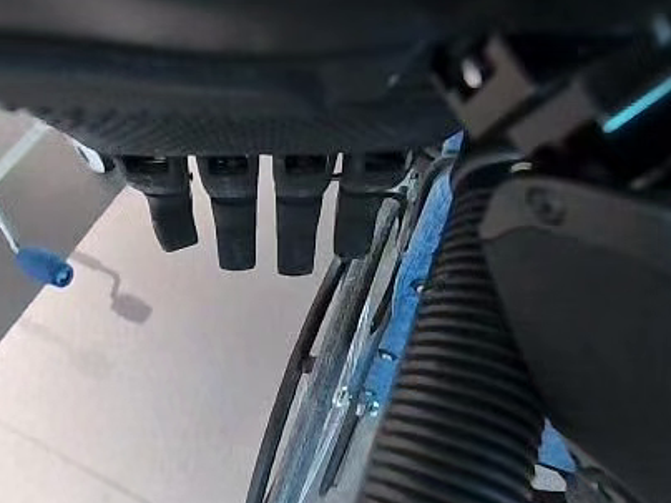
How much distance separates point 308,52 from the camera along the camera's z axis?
0.187 feet

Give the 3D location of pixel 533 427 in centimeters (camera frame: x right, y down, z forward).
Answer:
(3.1, 2.7, 7.9)

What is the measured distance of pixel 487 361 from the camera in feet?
0.262

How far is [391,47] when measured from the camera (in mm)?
58

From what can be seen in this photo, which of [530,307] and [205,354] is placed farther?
[205,354]

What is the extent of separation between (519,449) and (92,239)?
968 millimetres

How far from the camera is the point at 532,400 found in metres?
0.080

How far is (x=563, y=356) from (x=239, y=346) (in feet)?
2.573

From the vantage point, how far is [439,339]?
84 millimetres

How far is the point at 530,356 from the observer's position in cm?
7.9

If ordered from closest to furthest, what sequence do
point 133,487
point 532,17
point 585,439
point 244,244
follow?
point 532,17 < point 585,439 < point 244,244 < point 133,487

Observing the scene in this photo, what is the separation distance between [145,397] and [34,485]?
20.3 cm

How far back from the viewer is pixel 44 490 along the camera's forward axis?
2.191ft

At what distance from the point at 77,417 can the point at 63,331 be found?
0.158 meters

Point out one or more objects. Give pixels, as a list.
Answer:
- blue crank handle (44,264)

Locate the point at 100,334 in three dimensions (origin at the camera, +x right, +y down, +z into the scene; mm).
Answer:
(-400, 140, 811)

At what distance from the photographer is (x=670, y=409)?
0.067m

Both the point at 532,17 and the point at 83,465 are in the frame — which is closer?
the point at 532,17
